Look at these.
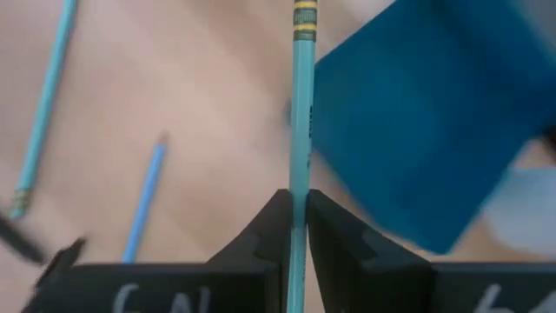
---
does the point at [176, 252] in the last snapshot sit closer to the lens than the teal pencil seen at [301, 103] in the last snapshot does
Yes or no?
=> no
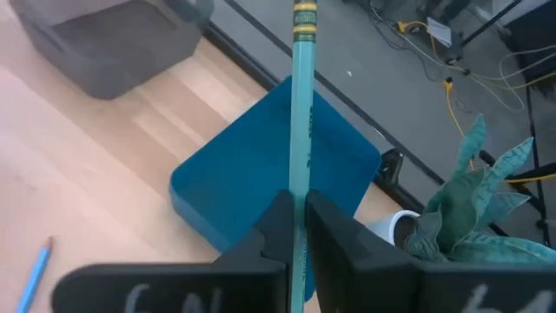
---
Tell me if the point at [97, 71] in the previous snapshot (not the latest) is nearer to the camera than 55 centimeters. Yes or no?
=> yes
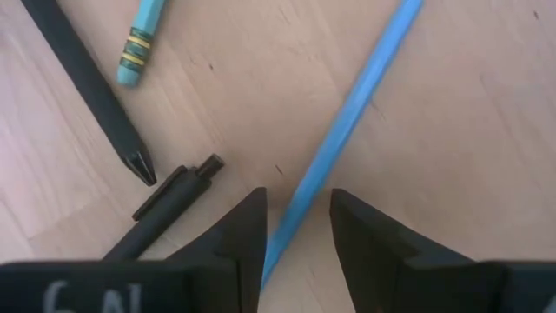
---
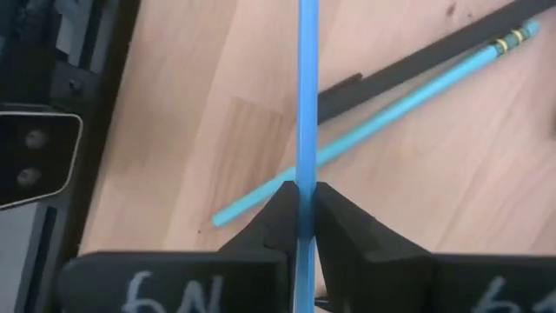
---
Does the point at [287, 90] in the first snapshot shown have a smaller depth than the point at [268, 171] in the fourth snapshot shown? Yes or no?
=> no
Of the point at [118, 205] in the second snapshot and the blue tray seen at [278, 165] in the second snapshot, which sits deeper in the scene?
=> the blue tray seen at [278, 165] in the second snapshot
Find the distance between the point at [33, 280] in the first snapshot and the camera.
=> 20.2 centimeters
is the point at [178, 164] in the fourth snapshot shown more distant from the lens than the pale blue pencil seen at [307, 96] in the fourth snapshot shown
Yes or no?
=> yes
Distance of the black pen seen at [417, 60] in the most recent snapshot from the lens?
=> 12.9 centimeters
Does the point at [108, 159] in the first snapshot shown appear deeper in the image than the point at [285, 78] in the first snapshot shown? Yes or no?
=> no
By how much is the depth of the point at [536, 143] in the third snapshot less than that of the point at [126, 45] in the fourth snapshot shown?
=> 5.2 centimeters
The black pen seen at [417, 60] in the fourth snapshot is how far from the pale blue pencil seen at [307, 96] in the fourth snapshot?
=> 6.4 centimeters
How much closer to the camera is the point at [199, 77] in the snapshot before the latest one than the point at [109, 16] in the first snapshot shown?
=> 14.6 centimeters
